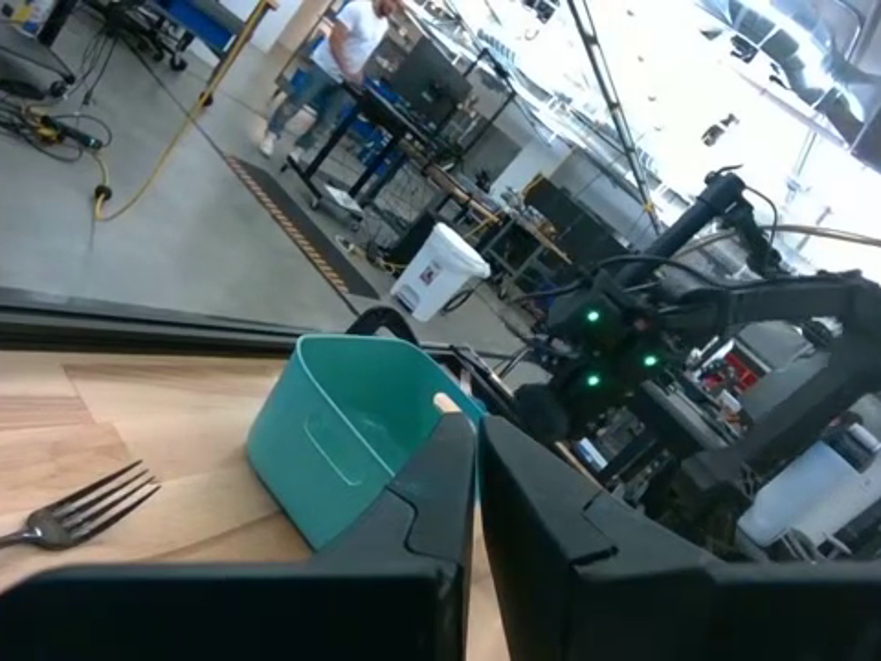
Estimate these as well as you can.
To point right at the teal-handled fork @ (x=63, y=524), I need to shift 6.4 in left and 4.2 in down.
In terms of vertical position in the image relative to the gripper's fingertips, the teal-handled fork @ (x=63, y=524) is further down.
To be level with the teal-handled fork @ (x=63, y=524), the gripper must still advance 4.4 in.
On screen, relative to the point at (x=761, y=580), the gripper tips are higher.
